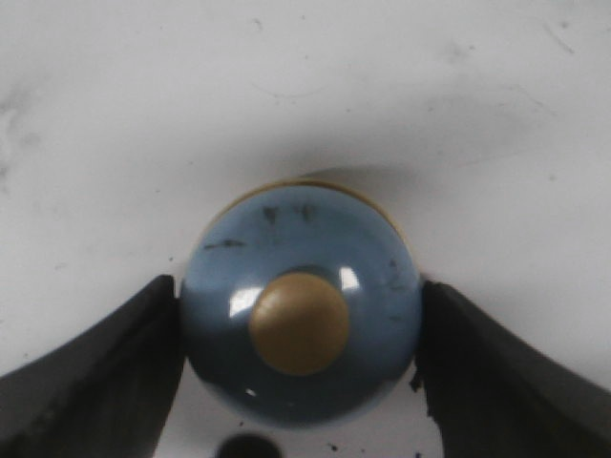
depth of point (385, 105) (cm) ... 14
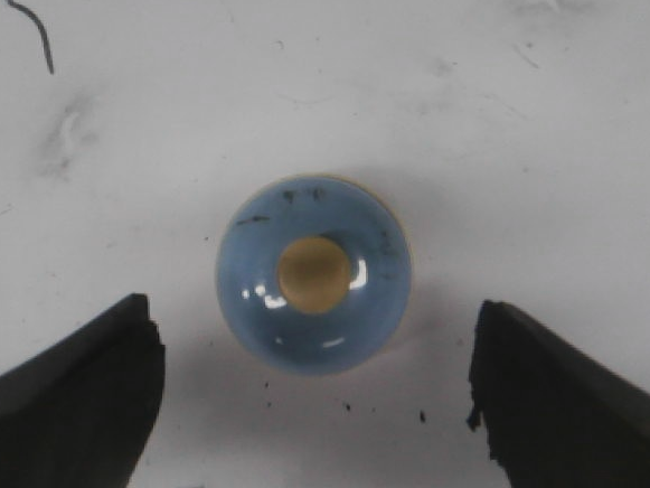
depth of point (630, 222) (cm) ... 18
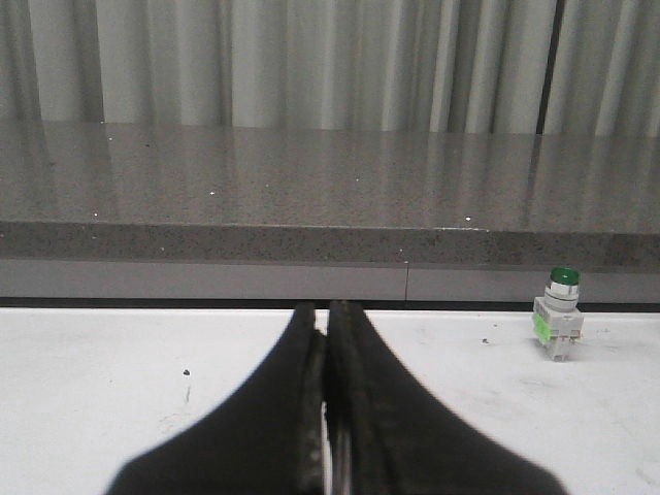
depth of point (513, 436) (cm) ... 37
